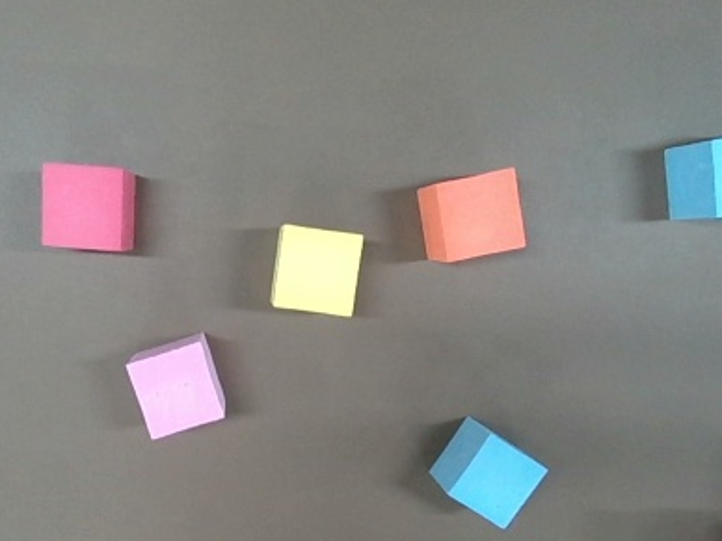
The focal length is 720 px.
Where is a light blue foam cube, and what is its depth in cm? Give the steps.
Location: (479, 469)
Edges: (445, 447), (526, 500)
Span in the image = √((526 − 445)² + (500 − 447)²) = 97 px
Physical span ≈ 7.9 cm
Distance from the camera = focal length × physical span / span in the image = 720 × 7.9 / 97 = 58.6 cm
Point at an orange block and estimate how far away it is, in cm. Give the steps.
Location: (469, 214)
Edges: (464, 178), (480, 255)
Span in the image = √((480 − 464)² + (255 − 178)²) = 79 px
Physical span ≈ 5.8 cm
Distance from the camera = focal length × physical span / span in the image = 720 × 5.8 / 79 = 52.9 cm
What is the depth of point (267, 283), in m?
0.604
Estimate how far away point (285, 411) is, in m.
0.626
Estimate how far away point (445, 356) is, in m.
0.625
